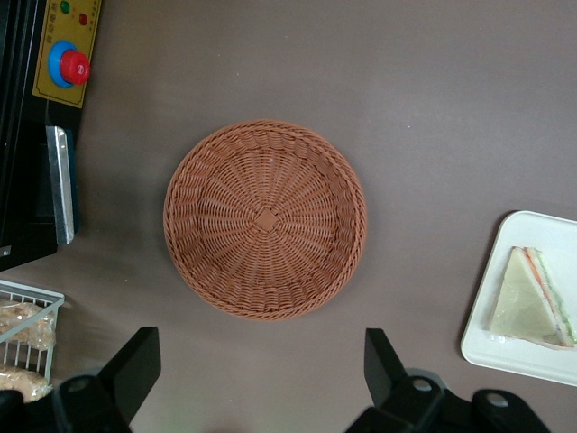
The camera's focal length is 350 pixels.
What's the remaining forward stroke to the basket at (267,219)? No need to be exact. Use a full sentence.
The forward distance from the fingertips along the gripper's axis to the basket at (267,219) is 39cm.
